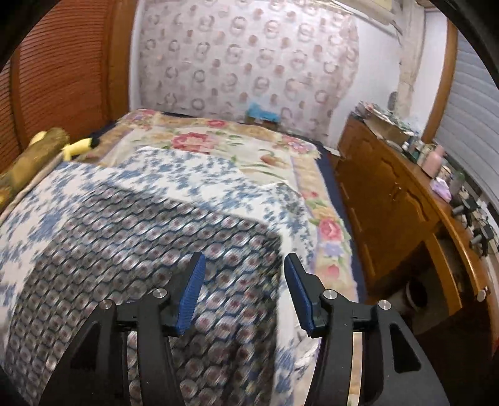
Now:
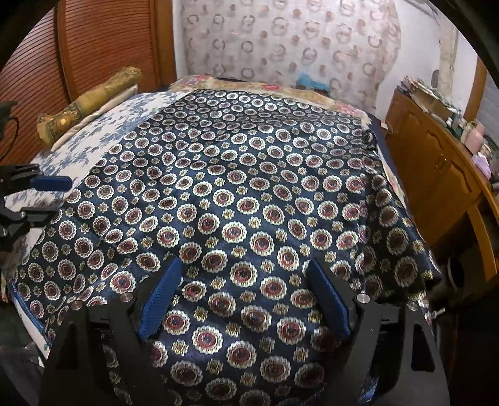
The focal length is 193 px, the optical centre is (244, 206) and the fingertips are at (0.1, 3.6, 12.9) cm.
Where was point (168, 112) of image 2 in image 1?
[78, 217]
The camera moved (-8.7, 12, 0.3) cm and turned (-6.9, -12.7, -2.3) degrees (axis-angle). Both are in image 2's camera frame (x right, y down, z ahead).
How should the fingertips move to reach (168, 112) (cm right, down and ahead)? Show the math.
Match in image 1: (78, 217)
Lens distortion: too large to triangulate
Depth ≈ 21.7 cm
Right of the camera ≈ -10.0 cm
Down from the camera ≈ -12.3 cm
From the fingertips = (right, down, depth) - fingertips = (-10.0, -12.3, 21.7) - (0.1, 3.6, 12.9) = (-10.1, -15.9, 8.8) cm
Between the fingers? no
